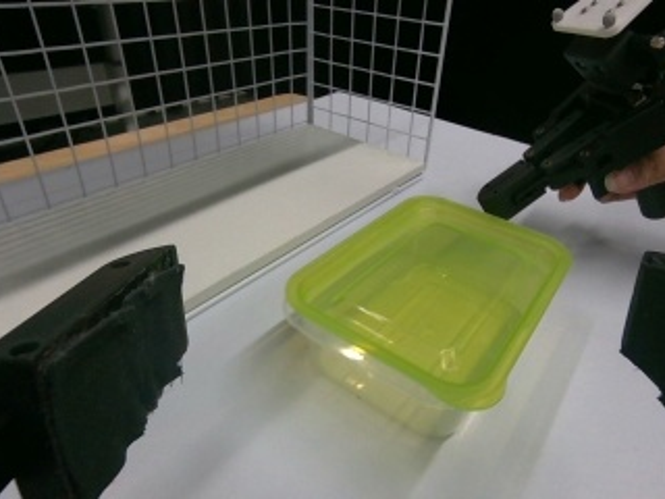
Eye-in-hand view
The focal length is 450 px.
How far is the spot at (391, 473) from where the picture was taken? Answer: 20 centimetres
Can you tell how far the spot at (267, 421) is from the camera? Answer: 22 centimetres
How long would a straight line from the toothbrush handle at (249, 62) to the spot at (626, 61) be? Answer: Toothbrush handle not found
